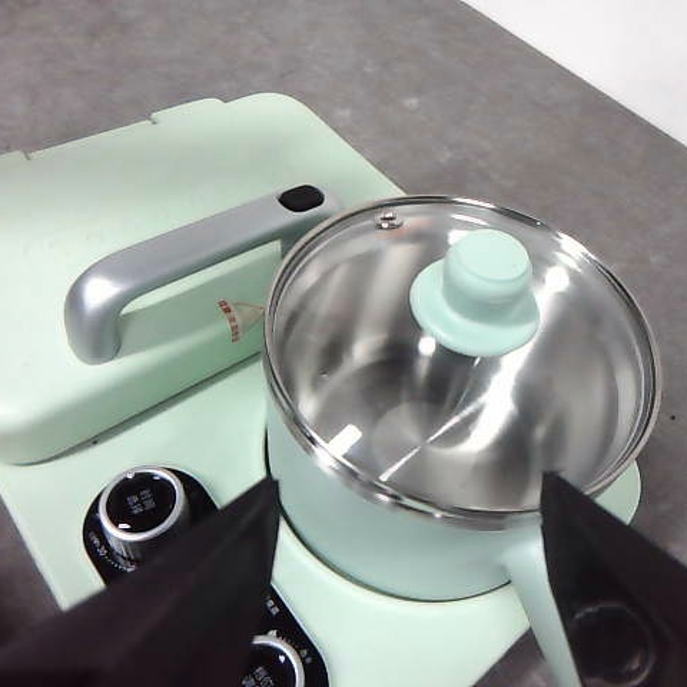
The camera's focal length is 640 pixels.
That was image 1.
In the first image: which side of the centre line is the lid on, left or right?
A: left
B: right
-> B
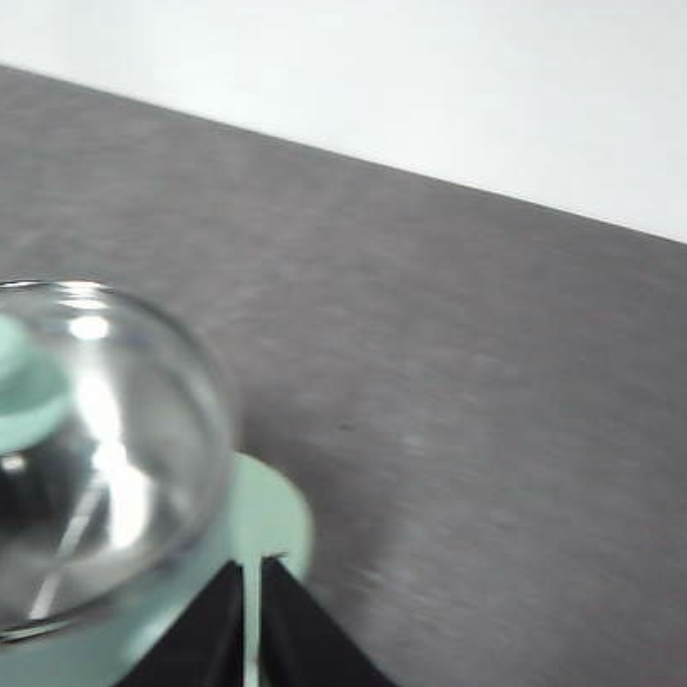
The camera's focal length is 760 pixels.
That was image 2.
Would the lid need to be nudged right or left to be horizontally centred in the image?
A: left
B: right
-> B
